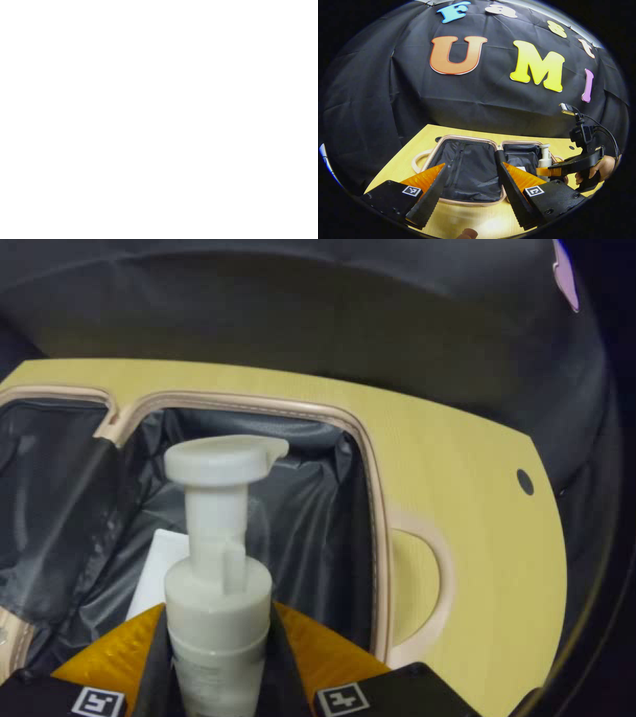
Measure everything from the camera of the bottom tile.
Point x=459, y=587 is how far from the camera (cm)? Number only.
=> 31.5
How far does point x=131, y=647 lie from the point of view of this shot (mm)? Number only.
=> 89
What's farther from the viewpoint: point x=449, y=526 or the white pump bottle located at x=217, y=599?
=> point x=449, y=526
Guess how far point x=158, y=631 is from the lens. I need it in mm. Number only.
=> 102
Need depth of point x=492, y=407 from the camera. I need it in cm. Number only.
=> 62.4
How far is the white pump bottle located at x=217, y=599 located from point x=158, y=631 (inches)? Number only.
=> 1.5
